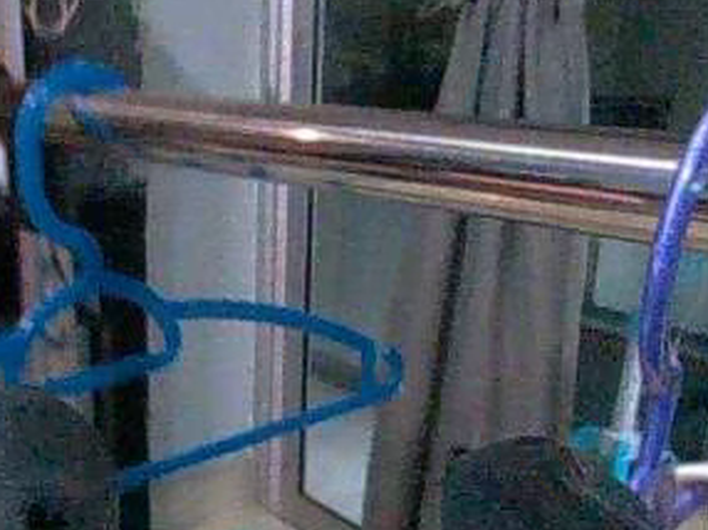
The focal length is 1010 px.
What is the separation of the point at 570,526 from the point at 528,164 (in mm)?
165

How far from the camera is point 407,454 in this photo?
117.1 cm

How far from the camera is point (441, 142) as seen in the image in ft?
0.846

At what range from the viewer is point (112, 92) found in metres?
0.358

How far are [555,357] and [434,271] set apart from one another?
0.508 feet

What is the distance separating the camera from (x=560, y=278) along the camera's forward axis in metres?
1.063

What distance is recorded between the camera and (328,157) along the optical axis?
0.293m

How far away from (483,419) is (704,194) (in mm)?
923

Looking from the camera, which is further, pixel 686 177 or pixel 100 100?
pixel 100 100

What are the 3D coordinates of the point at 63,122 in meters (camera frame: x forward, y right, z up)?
(0.363, -0.106, 0.052)

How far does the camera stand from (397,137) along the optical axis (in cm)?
27.0

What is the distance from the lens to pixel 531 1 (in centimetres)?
107.1

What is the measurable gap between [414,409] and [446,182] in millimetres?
912

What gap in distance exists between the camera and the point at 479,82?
1.107 m

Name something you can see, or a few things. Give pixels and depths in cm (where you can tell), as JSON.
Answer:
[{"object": "blue hanger", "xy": [18, 347]}, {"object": "rail", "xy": [449, 164], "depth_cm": 25.7}, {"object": "purple hanger", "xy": [662, 273]}]

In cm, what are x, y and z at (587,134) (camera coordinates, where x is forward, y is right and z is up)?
(23.3, 5.0, 2.7)

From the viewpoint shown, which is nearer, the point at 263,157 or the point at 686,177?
the point at 686,177
